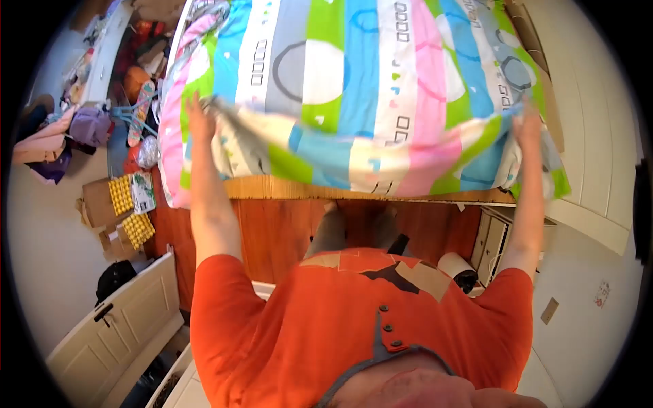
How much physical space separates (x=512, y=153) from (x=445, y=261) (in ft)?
2.875

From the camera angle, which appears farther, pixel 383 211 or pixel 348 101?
pixel 383 211

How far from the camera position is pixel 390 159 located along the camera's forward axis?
0.507m

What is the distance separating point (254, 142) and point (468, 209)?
51.37 inches

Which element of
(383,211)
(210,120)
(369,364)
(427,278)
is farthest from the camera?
(383,211)

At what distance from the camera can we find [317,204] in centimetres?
122.8

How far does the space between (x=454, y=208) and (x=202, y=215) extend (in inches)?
52.14

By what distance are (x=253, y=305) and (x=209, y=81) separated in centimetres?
95.4

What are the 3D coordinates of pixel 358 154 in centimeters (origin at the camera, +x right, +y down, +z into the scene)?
(6.8, -13.8, 48.5)

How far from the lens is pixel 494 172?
25.24 inches

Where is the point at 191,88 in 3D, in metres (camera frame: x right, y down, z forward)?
(-0.615, -0.552, 0.662)

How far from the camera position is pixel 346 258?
328mm

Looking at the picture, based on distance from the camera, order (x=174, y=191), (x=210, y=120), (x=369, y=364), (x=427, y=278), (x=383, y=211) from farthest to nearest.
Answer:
(x=383, y=211) > (x=174, y=191) > (x=210, y=120) > (x=427, y=278) > (x=369, y=364)

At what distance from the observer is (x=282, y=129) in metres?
0.455

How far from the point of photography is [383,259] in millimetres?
328

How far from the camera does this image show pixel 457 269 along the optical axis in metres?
1.132

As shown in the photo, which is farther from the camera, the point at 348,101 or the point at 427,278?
the point at 348,101

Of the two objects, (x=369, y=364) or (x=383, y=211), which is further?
(x=383, y=211)

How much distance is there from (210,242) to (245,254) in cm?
125.6

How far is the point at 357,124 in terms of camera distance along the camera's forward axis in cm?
71.5

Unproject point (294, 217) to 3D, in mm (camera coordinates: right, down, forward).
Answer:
(-216, 31, 1283)

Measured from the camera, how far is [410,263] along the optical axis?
0.311 metres

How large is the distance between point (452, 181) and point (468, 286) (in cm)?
80.2
